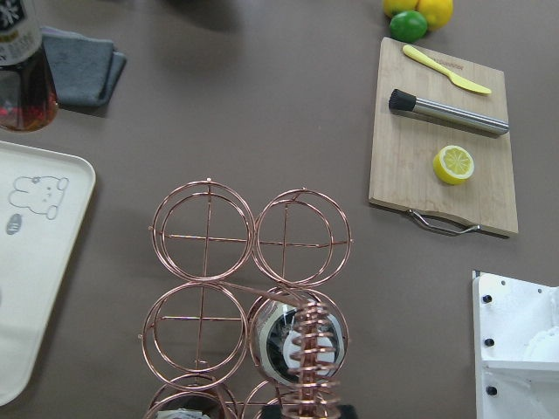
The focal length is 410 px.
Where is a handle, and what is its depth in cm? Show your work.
Position in the image: (408, 50)
Edges: (403, 47), (447, 75)
Size in the image = sqrt((447 - 403)^2 + (75 - 47)^2) = 52 px
Real size ≈ 9.1 cm
Distance = focal length * real size / size in the image = 410 * 9.1 / 52 = 71.8 cm
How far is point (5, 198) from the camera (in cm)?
51.2
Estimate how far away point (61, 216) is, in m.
0.516
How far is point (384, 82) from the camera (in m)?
0.688
